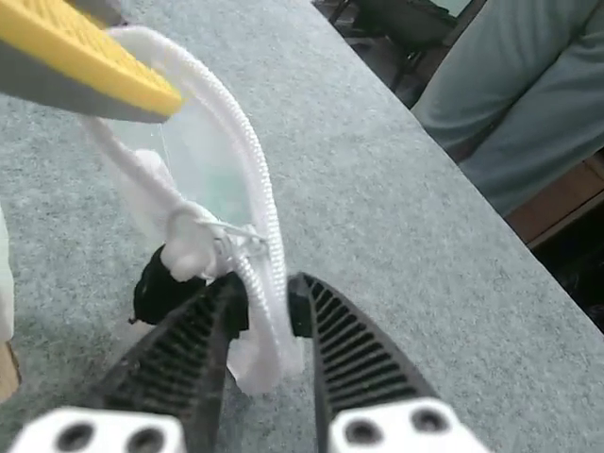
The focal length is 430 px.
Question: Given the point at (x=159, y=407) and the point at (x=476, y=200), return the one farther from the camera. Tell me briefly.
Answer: That's the point at (x=476, y=200).

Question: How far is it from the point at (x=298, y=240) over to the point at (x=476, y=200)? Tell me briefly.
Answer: approx 10.1 inches

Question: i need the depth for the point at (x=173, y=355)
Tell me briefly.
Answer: About 3.8 inches from the camera.

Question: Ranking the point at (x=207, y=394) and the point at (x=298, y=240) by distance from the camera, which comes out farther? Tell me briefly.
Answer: The farther one is the point at (x=298, y=240).

